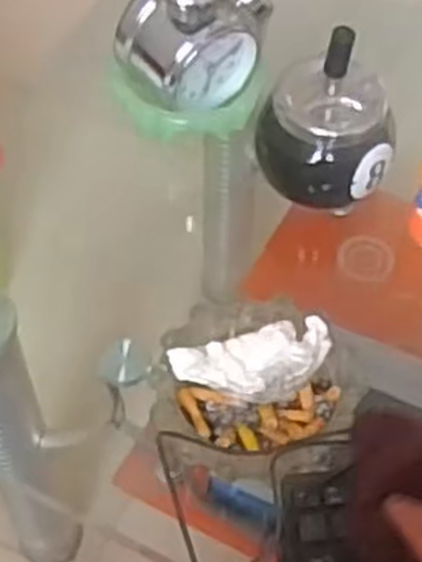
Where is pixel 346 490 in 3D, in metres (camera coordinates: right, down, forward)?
(0.078, 0.120, 0.506)

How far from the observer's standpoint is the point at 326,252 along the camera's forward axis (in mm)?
895

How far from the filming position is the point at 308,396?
1.825 feet

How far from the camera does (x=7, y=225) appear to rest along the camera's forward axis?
1.26m

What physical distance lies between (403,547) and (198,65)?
1.371 feet

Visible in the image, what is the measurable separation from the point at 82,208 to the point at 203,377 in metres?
0.75

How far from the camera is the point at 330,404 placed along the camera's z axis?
1.825 ft

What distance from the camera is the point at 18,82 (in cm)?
188.0

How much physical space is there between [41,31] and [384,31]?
0.77m

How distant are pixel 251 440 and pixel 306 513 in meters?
0.07

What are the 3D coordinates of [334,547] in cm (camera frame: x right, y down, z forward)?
(6.9, 15.0, 49.2)

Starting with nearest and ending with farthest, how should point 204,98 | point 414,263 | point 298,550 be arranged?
1. point 298,550
2. point 204,98
3. point 414,263

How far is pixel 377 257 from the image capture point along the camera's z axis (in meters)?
0.88

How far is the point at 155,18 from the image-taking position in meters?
0.69

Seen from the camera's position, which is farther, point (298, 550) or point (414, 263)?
point (414, 263)

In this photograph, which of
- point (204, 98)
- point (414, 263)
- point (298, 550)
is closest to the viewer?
point (298, 550)

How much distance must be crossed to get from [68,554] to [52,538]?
0.095 feet

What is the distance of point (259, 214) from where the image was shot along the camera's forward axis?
1082mm

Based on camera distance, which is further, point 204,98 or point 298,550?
point 204,98

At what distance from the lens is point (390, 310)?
0.86 meters

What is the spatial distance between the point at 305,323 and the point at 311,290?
28.8 cm

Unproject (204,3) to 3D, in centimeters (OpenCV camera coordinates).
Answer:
(-0.4, -19.7, 67.7)
